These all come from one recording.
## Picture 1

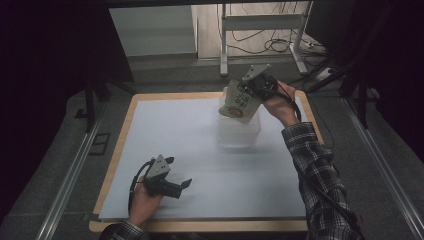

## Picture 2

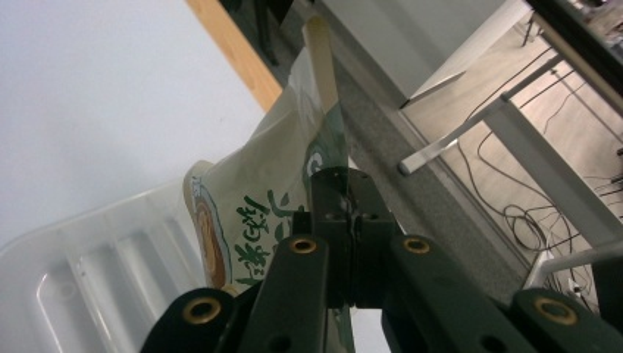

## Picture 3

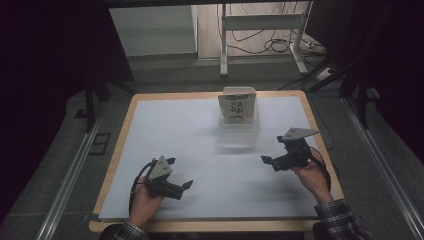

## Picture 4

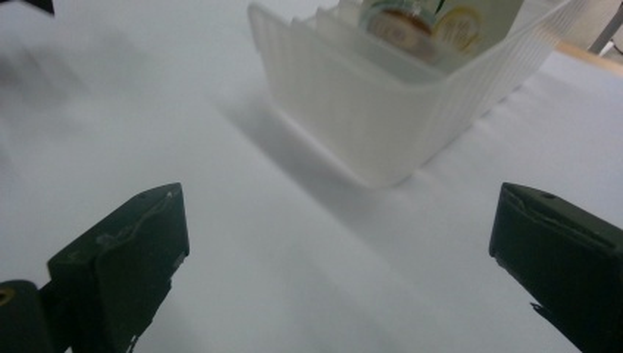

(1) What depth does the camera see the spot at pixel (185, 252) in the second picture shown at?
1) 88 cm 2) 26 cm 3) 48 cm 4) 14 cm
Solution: 2
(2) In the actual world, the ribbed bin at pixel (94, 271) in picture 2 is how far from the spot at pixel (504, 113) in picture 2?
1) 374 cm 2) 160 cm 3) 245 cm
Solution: 2
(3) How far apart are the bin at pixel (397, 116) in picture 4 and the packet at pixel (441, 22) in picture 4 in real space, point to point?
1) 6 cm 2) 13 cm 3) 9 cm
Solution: 3
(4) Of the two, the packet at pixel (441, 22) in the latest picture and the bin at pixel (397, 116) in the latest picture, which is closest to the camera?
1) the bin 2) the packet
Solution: 1
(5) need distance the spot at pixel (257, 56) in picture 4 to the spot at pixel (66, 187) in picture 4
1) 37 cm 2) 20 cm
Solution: 2
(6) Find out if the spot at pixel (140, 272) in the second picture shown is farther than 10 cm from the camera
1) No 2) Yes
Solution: 2
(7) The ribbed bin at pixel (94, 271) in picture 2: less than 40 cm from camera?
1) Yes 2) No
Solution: 1
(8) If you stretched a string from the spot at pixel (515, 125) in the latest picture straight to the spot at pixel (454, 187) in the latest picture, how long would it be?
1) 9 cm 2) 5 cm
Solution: 1
